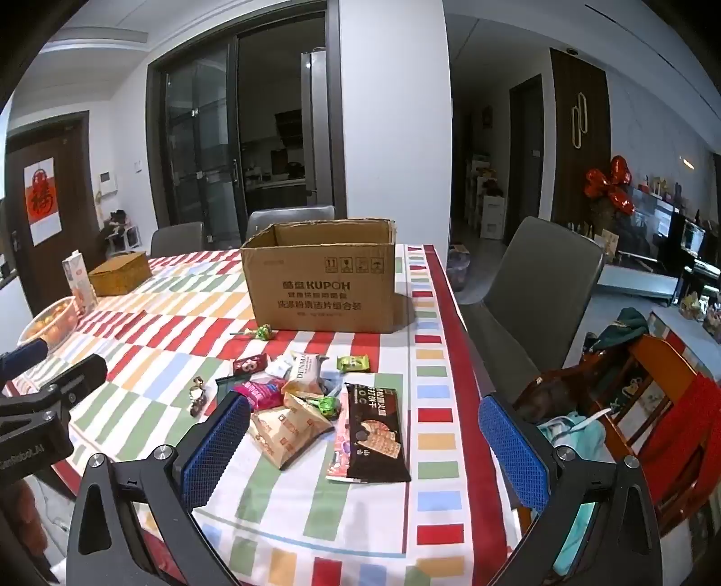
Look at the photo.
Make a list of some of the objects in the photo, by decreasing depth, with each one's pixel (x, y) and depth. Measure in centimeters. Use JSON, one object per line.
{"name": "gray chair", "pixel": [258, 220], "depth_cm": 96.5}
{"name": "gray chair", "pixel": [182, 239], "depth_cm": 95.5}
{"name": "gray chair", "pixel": [526, 325], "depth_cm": 71.3}
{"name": "green wrapped lollipop", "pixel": [264, 332], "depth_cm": 42.0}
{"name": "cardboard box", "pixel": [335, 276], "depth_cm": 38.4}
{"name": "small green snack packet", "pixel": [345, 364], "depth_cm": 36.0}
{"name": "beige snack bag", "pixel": [303, 382], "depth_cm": 30.4}
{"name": "green wrapped lollipop", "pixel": [328, 406], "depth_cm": 28.8}
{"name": "pink candy package", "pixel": [260, 396], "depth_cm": 28.4}
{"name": "beige snack bag", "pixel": [281, 432], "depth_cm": 24.7}
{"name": "black snack bag", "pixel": [376, 455], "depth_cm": 23.3}

